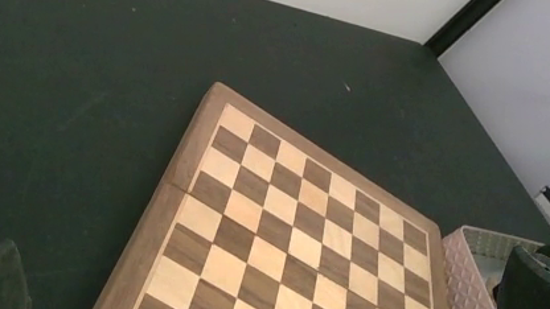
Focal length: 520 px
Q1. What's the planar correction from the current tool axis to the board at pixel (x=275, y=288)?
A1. 0.6 cm right and 21.6 cm down.

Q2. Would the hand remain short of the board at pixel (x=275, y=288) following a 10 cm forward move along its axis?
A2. Yes.

